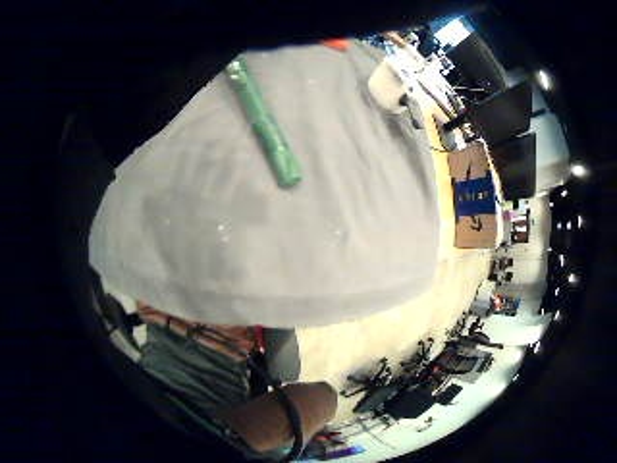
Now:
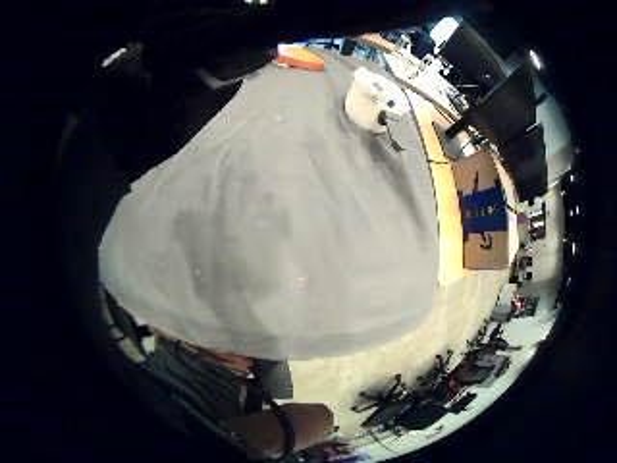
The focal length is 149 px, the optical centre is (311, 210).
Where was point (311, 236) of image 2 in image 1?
[345, 191]
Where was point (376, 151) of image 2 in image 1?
[395, 128]
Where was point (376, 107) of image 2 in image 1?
[399, 90]
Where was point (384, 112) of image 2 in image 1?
[406, 96]
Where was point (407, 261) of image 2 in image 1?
[417, 226]
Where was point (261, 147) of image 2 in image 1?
[298, 105]
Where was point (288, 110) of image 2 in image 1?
[319, 79]
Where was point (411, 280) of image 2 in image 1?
[419, 244]
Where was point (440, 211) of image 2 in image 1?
[438, 191]
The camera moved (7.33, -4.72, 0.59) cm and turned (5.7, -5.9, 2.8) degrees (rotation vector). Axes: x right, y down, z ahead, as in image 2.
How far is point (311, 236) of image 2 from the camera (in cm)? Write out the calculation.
Same point in image 1: (345, 191)
Lens distortion: small
Without the rotation = (345, 191) rotated by (-5.7, 5.9, -2.8) degrees = (361, 204)
Disparity in x = 361 - 311 = 50 px
Pixels from centre = 361 - 311 = 50 px
Depth = (focal length × move right - pixels from centre × move ahead) / disparity = (149 × 7.33 - 50 × 0.59) / 50 = (1092.17 - 29.5) / 50 = 1062.67 / 50 = 21.3 cm
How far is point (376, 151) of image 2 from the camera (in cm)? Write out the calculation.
Same point in image 1: (395, 128)
Lens distortion: too large to triangulate
Estimated depth ≈ 27.0 cm
